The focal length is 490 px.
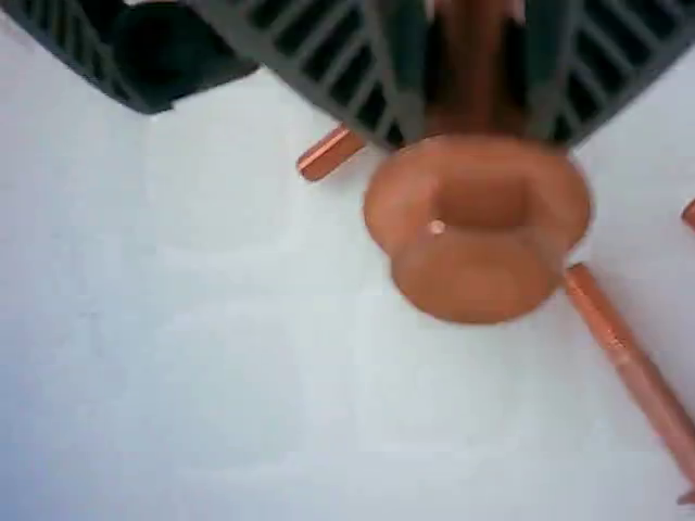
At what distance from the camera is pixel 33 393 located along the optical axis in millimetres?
257

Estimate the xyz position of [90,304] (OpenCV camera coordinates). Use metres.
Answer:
(-0.130, 0.027, 0.263)

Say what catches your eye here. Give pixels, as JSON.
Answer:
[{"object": "bolt", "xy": [478, 234]}]

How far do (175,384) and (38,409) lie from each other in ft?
0.224

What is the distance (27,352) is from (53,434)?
46mm

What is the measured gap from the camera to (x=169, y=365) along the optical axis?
27.5cm

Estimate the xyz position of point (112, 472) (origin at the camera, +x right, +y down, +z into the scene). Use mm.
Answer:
(-121, 119, 269)

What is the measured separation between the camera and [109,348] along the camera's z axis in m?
0.266

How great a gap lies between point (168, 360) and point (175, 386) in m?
0.015

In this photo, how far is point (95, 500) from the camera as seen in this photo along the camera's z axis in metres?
0.268

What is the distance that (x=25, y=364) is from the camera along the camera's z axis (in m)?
0.255

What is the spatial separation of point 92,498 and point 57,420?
0.157ft

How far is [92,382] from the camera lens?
0.265m

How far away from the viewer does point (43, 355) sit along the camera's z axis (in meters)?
0.257

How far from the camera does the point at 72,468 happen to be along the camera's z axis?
0.264 metres
